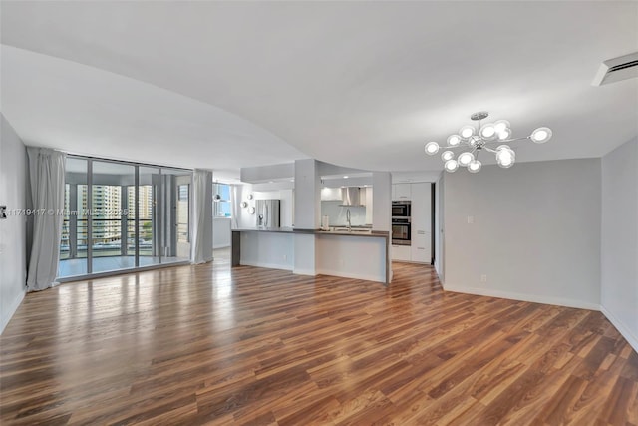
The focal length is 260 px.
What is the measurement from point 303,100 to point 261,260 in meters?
5.54

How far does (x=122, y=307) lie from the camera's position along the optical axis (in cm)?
389

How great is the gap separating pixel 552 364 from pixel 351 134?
9.87 ft

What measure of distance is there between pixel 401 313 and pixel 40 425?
359cm

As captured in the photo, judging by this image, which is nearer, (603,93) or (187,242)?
(603,93)

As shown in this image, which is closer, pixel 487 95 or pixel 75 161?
pixel 487 95

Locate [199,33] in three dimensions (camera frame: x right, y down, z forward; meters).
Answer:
(-0.58, -0.87, 1.27)

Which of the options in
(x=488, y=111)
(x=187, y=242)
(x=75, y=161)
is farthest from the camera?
(x=187, y=242)

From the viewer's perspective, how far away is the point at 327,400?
1971 mm

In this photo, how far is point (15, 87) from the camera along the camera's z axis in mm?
2412

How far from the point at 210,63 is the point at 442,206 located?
4978mm

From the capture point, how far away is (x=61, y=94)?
8.29ft

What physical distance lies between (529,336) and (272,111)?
3.74 meters

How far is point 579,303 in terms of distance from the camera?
13.1 feet

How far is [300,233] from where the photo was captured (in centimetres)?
591

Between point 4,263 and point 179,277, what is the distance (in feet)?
8.96

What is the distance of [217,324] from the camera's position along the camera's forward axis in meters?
3.31

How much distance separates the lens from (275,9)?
3.70 ft

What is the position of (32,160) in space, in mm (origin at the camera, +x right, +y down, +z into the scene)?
(-5053, -932, 4633)

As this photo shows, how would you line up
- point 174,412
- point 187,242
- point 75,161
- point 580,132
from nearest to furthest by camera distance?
point 174,412 → point 580,132 → point 75,161 → point 187,242

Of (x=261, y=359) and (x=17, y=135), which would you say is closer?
(x=261, y=359)

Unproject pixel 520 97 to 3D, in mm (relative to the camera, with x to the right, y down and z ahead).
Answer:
(1501, -860, 1954)

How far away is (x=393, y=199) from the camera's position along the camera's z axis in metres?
7.46
